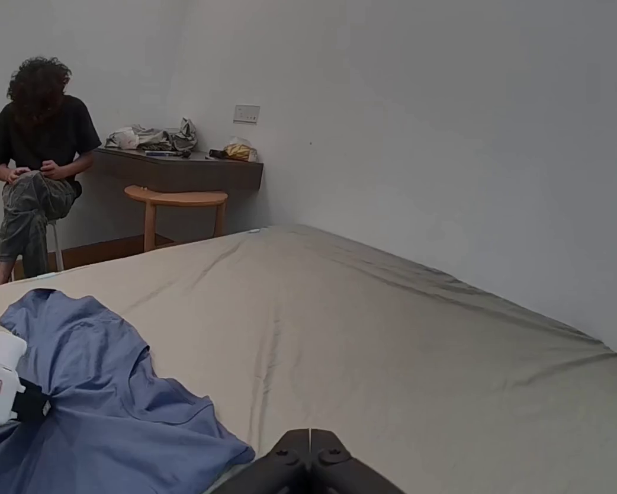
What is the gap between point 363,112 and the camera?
4.557 feet

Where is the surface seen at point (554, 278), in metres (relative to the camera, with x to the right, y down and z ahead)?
(0.934, 0.091, 1.052)

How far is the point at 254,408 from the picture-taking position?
46.2cm

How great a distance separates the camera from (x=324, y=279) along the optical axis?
3.290 feet

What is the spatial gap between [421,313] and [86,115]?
1645 millimetres

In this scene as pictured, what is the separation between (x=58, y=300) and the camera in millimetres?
588

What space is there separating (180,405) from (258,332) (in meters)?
0.250

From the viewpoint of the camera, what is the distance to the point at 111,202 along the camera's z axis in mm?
1955

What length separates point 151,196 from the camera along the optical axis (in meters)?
1.187

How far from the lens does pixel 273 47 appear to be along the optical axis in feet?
5.187

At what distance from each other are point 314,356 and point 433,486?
1.074 feet

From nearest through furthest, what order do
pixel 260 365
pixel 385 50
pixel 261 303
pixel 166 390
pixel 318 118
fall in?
pixel 166 390, pixel 260 365, pixel 261 303, pixel 385 50, pixel 318 118

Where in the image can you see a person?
(39, 168)

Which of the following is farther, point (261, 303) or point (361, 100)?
point (361, 100)

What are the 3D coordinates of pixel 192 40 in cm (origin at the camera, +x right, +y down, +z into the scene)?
(-74.8, -137.6, 188.6)

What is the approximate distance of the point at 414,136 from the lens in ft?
4.223

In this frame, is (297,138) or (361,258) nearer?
(361,258)

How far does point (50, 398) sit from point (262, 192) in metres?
1.488
